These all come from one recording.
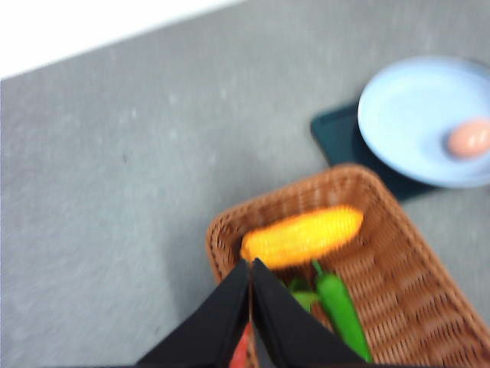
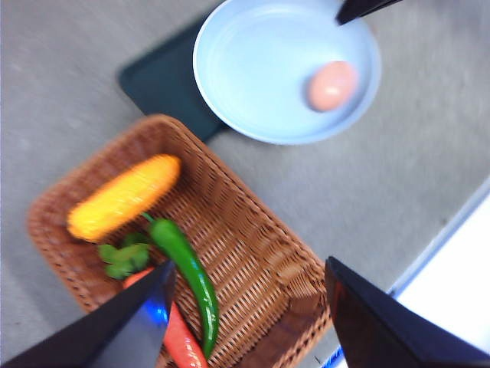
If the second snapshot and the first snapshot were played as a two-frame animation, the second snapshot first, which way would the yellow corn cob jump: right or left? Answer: right
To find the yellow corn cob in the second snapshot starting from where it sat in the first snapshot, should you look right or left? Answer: left
